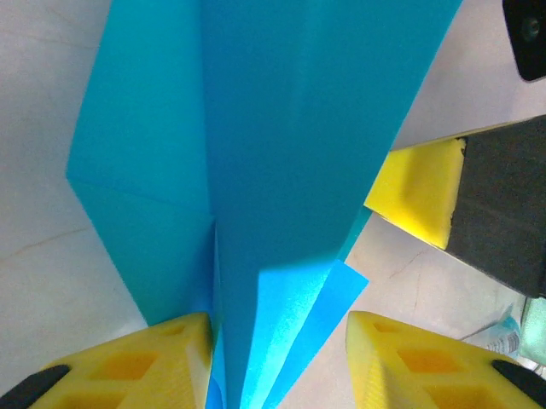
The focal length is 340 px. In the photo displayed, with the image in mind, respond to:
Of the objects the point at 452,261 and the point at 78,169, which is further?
the point at 452,261

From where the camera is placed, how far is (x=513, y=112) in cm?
26.6

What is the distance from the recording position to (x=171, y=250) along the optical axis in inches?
3.57

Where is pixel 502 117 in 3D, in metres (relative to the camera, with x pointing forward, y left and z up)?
(0.254, -0.175, 0.066)

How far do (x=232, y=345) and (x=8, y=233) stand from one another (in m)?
0.06

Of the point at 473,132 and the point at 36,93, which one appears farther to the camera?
the point at 473,132

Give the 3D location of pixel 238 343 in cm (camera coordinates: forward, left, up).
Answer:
(8.4, 0.9, -3.5)

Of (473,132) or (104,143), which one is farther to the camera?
(473,132)

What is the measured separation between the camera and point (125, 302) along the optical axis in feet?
0.32

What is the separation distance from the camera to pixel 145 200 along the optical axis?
0.289 ft

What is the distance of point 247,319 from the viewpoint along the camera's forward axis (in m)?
0.08

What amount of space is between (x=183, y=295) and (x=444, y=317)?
0.758 feet

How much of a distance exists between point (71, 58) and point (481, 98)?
24.2 centimetres

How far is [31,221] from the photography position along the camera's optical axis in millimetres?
79

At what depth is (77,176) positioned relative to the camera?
0.271 ft

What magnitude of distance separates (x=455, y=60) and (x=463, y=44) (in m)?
0.01

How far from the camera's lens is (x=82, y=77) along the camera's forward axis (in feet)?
0.27
